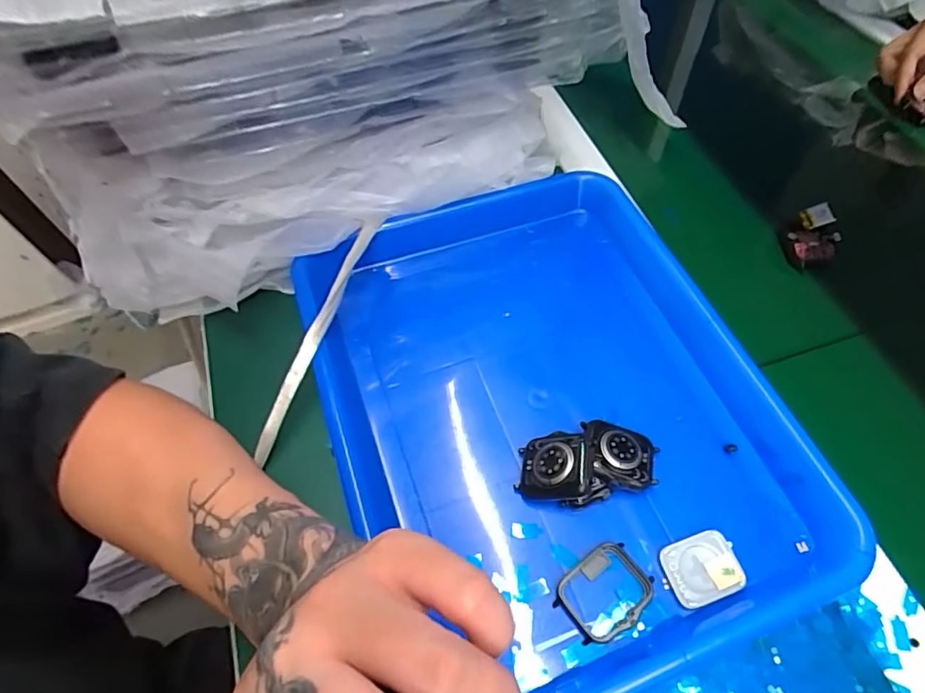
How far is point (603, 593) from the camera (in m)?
0.269
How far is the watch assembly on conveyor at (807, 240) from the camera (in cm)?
40.7
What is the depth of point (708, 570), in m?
0.275
